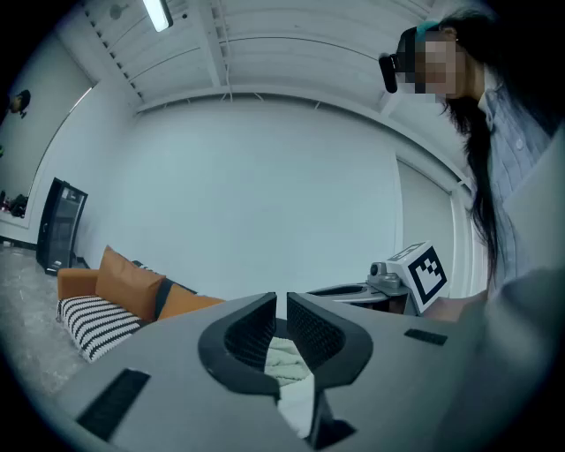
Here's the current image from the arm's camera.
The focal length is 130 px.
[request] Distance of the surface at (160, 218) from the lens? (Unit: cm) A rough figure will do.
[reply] About 89 cm
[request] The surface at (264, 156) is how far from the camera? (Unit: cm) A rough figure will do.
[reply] About 101 cm
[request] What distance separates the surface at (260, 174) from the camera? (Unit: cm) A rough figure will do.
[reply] About 98 cm
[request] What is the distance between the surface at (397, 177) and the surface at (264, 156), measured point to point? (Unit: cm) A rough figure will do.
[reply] About 127 cm
